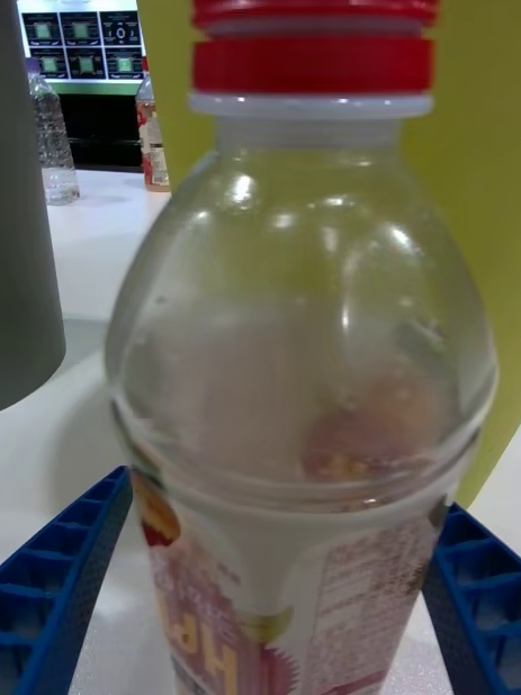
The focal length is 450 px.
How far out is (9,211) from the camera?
249 millimetres

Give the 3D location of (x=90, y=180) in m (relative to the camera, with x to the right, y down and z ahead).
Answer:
(-0.339, -0.334, 0.873)

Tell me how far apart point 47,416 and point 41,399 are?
21 millimetres

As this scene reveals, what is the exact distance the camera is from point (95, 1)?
3.973m

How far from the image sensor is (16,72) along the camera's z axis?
0.233 m

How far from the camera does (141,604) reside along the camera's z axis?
0.182m

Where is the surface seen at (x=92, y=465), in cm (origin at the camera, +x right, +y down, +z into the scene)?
(-9.4, 6.6, 24.7)

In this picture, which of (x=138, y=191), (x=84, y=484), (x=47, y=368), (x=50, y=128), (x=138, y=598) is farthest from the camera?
(x=138, y=191)

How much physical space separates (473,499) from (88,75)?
5.180m

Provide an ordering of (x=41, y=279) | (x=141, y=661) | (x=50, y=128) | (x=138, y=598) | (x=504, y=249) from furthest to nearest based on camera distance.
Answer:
(x=50, y=128) > (x=41, y=279) > (x=138, y=598) > (x=141, y=661) > (x=504, y=249)

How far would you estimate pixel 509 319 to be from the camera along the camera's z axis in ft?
0.452

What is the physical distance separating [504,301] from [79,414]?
24.9 cm

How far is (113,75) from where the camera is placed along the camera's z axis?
422.7cm

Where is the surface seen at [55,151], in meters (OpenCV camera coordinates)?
(-0.320, -0.308, 0.682)

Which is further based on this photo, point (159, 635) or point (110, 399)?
point (110, 399)

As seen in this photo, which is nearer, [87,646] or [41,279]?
[87,646]

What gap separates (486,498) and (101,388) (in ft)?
0.810

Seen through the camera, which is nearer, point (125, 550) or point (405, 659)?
point (405, 659)

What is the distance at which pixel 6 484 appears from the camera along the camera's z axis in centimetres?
23.4

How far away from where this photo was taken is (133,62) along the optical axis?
4.161 meters

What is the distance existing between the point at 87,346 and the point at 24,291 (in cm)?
8.5

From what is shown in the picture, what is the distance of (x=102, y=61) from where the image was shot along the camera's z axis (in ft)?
13.715

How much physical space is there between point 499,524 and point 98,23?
5182 millimetres
